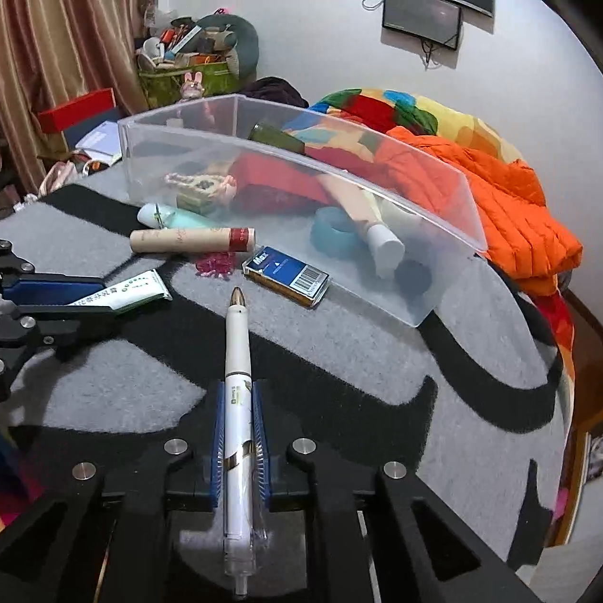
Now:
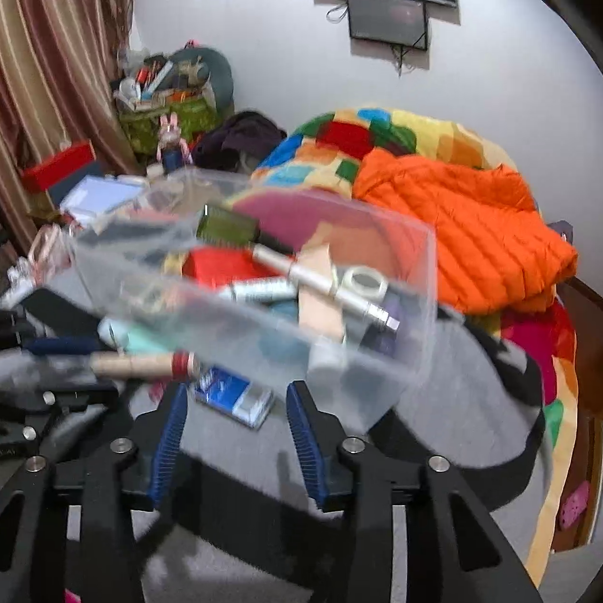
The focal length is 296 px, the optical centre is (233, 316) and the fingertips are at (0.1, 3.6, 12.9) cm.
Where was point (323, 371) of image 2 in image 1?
[385, 248]
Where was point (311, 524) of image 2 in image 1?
[379, 411]
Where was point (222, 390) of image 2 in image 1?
[278, 268]
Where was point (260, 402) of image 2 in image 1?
[317, 282]
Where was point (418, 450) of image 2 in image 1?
[462, 357]
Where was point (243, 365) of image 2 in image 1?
[296, 253]
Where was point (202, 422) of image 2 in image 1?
[254, 298]
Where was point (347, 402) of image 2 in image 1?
[397, 299]
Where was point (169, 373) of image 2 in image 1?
[225, 242]
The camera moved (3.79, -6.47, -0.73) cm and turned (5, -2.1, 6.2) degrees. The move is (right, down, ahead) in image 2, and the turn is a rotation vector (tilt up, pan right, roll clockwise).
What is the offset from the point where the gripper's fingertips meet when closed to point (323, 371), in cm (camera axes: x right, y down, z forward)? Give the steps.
Same point in image 1: (385, 248)
Lens distortion: too large to triangulate
Depth by eye ≈ 14.3 cm
Right of the camera ≈ 4.6 cm
Down from the camera ≈ 2.7 cm
From the fingertips = (right, down, depth) − fingertips = (4.6, 2.7, 14.3) − (0.1, 3.6, 12.9) = (4.5, -0.9, 1.4) cm
If I closed now, would that point be between the fingertips? no
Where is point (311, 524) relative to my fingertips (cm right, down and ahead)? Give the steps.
Same point in image 1: (379, 411)
Lens distortion: too large to triangulate
Depth by eye ≈ 12.8 cm
Right of the camera ≈ 4.3 cm
Down from the camera ≈ 11.3 cm
From the fingertips = (right, down, depth) − fingertips = (4.3, 11.3, 12.8) − (0.1, 3.6, 12.9) = (4.2, 7.7, -0.1) cm
If I closed now, would that point be between the fingertips? no
